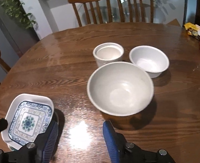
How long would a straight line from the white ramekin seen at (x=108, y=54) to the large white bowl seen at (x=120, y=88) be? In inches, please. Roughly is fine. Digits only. 5
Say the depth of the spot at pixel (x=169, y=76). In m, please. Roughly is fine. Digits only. 0.31
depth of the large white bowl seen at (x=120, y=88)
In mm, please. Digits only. 296
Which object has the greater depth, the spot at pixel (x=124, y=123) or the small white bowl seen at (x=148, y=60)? small white bowl seen at (x=148, y=60)
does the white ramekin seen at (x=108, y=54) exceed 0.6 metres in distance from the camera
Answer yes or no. No
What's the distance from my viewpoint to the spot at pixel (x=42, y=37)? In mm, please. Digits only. 1334
